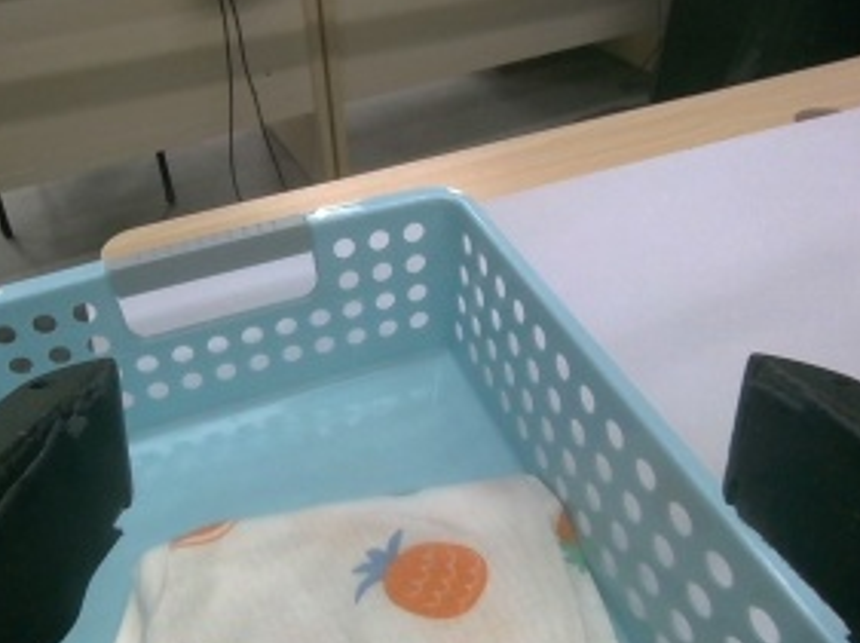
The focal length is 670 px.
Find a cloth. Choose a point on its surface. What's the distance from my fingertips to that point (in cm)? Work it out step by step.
Where the fingertips would meet: pixel (418, 387), depth ≈ 11.4 cm
Cloth: pixel (371, 604), depth ≈ 21.7 cm
Ahead = object depth − fingertip depth = 21.7 − 11.4 = 10.3 cm
Right of the fingertips ≈ -0.6 cm
Down from the fingertips ≈ 7.8 cm
Total distance = √(ahead² + right² + down²) = √(10.3² + (-0.6)² + 7.8²) = 12.9 cm
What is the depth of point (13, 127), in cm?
122.9
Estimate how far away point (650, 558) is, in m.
0.190
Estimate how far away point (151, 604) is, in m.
0.210
